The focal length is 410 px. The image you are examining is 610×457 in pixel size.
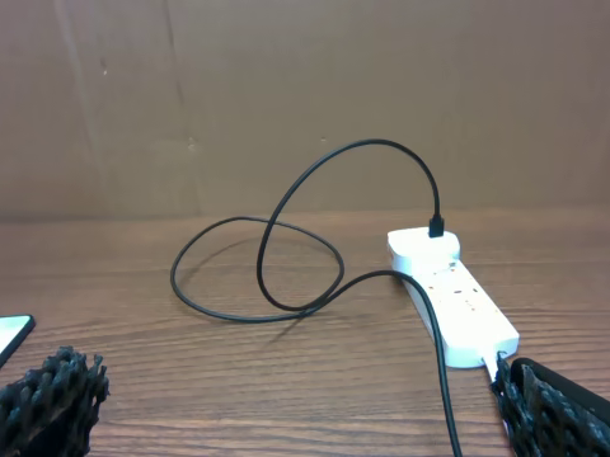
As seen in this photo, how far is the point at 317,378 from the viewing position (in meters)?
0.331

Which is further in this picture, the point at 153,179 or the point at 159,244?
the point at 153,179

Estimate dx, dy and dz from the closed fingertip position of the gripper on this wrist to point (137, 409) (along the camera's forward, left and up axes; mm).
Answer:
(218, 127, -103)

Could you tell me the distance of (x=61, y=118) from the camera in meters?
0.586

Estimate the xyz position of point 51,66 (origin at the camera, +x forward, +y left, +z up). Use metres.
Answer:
(0.555, 0.343, 0.220)

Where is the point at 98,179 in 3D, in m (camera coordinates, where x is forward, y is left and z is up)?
(0.624, 0.313, 0.074)

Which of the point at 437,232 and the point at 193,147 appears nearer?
the point at 437,232

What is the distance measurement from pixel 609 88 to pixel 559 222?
7.48 inches

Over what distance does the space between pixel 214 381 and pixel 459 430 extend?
0.615 ft

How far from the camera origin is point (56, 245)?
0.572 metres

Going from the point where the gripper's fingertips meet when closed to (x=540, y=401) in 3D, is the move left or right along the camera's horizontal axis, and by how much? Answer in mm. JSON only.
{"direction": "right", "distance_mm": 47}

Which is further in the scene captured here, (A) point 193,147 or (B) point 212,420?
(A) point 193,147

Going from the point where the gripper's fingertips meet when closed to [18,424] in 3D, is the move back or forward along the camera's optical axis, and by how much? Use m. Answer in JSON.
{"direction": "back", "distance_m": 0.027}

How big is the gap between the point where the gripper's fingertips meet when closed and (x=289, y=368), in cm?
26.1

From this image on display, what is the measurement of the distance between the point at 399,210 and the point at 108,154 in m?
0.440

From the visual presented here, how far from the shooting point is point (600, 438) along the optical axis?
0.218 feet

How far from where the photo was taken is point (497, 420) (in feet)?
0.939

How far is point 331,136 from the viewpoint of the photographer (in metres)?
0.584

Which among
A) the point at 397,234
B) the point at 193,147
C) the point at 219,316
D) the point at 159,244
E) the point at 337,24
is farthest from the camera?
the point at 193,147

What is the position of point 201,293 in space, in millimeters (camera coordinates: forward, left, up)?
(447, 112, -71)

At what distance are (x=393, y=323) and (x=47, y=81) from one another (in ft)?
1.817

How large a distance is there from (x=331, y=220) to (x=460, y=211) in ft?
0.633

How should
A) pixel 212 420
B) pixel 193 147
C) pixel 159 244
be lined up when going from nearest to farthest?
pixel 212 420
pixel 159 244
pixel 193 147

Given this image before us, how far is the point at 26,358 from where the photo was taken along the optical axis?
0.368 meters

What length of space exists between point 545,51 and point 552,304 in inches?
13.19

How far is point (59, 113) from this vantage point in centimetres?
58.2

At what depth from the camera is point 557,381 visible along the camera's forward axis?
7.9cm
